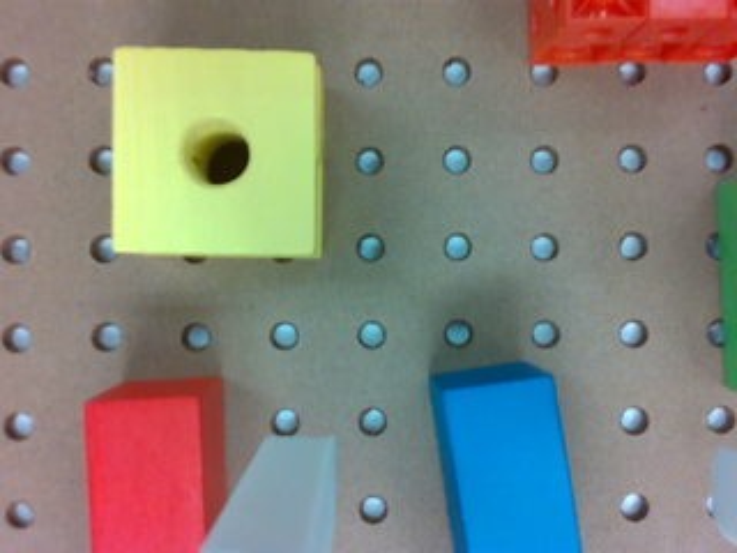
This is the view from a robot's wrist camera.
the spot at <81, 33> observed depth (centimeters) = 20.4
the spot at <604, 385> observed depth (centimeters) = 20.6
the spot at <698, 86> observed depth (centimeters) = 20.6
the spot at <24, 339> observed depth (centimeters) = 20.4
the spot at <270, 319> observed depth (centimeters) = 20.4
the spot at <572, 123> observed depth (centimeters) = 20.6
